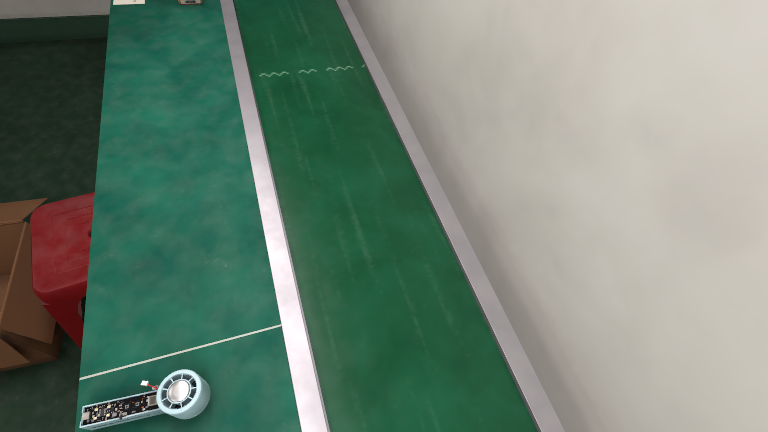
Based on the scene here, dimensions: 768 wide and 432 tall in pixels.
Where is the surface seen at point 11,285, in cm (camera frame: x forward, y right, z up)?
(104.5, -101.0, -18.8)

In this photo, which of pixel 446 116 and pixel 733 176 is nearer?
pixel 733 176

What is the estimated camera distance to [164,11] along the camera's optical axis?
1043mm

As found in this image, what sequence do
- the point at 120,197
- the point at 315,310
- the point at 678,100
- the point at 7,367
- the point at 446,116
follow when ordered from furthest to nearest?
the point at 7,367 > the point at 446,116 > the point at 120,197 > the point at 315,310 > the point at 678,100

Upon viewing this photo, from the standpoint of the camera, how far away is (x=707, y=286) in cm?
42.4

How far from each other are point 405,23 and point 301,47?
286 millimetres

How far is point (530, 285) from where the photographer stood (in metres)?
0.729

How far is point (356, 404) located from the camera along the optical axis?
0.566 m

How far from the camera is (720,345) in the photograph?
1.388ft

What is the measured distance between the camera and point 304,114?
894mm

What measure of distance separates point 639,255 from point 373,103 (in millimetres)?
660

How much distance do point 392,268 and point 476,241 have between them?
11.02 inches

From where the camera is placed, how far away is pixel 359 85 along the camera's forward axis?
3.209ft

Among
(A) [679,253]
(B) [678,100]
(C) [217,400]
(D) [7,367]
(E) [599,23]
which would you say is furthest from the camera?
(D) [7,367]

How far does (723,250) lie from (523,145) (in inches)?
13.03

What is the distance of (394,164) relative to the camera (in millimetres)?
842

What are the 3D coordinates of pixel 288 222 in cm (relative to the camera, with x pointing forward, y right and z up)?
(72.5, -18.0, -1.2)

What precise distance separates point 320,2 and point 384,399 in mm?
1122

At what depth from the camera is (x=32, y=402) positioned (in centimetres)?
113.6

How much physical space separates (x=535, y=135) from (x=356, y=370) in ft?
1.556

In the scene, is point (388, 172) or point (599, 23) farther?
point (388, 172)

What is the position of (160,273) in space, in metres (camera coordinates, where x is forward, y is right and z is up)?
(0.635, -0.368, -0.095)

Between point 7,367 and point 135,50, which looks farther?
point 7,367
